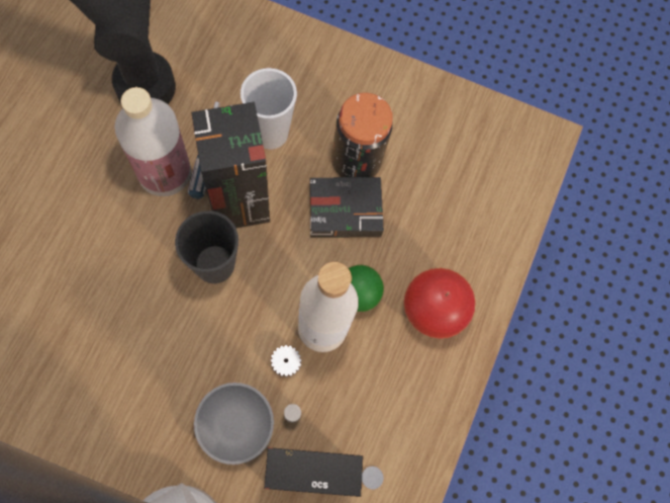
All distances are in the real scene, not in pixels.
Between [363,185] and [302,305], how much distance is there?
0.749ft

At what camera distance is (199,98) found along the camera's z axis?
3.127ft

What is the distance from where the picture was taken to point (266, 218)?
2.914 feet

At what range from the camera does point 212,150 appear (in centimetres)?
72.7

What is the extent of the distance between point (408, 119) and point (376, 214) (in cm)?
15.6

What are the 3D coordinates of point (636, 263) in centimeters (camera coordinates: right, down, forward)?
(78.9, 3.2, 191.7)

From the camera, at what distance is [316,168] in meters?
0.93

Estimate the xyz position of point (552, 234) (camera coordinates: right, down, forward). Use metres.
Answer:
(0.575, -0.046, 1.927)

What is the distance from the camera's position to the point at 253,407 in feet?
2.73

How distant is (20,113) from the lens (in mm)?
930

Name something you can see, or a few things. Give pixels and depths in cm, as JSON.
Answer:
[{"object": "cup", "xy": [208, 245], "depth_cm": 88.2}, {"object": "gear", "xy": [288, 356], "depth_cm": 84.1}, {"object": "box", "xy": [313, 472], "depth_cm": 66.3}]

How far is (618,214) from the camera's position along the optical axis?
195.7 centimetres

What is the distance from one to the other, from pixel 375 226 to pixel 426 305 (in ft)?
0.42

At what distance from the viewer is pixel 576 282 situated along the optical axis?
6.204 feet
